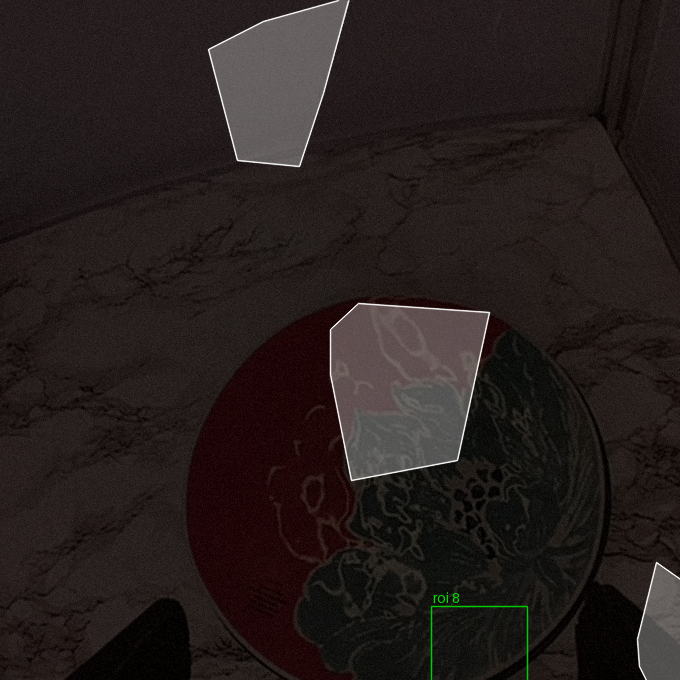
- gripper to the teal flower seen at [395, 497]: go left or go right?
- I'd say right.
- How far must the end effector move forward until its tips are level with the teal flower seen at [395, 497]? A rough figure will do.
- 145 millimeters.
